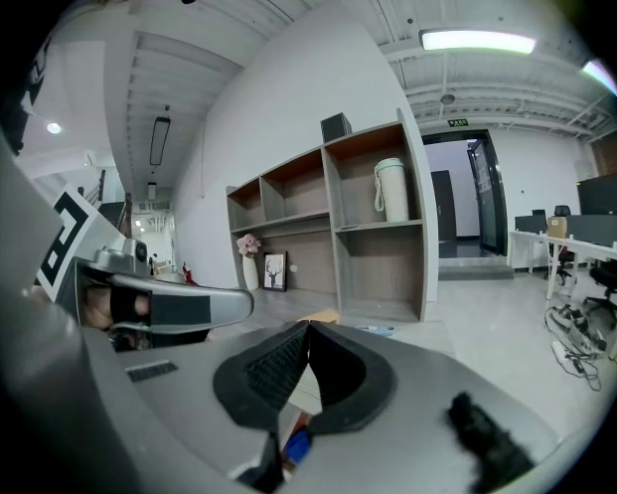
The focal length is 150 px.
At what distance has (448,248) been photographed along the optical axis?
2.428 meters

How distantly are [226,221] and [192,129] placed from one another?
207.3 centimetres

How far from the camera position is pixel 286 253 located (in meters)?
0.753

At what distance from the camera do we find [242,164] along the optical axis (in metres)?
0.925

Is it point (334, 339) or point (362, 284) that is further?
point (362, 284)

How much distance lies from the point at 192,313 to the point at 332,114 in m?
0.769

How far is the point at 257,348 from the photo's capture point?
0.063 m

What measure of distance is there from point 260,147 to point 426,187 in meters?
0.884

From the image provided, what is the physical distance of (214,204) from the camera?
129.3cm

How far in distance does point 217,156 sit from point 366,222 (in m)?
1.492

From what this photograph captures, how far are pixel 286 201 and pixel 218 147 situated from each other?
1164 millimetres

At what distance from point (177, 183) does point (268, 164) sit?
126.98 inches

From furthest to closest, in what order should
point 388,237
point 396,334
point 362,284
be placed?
point 362,284, point 388,237, point 396,334

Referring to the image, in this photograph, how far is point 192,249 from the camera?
2.064 m

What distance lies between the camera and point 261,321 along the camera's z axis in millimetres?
463

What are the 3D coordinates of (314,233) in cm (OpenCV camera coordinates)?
(2.6, -6.0, 64.6)

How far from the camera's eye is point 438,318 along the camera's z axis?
321 millimetres

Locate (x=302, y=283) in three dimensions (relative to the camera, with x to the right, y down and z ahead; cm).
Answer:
(-3.0, 18.2, 72.8)

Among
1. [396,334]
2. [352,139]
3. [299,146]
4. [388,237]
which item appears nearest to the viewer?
[396,334]

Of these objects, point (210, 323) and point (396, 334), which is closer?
point (210, 323)

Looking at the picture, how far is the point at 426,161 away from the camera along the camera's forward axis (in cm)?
36.6

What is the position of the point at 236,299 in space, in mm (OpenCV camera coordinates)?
(-55, 40, 104)

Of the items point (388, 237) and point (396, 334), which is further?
point (388, 237)
